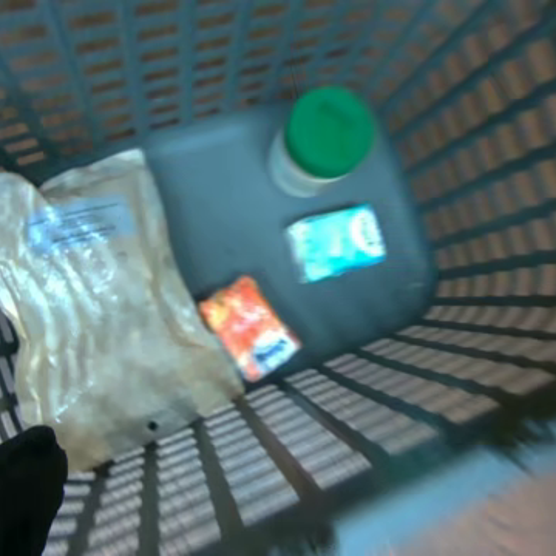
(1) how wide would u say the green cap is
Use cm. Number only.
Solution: 7.3
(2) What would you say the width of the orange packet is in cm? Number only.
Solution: 4.7
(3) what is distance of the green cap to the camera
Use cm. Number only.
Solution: 37.9
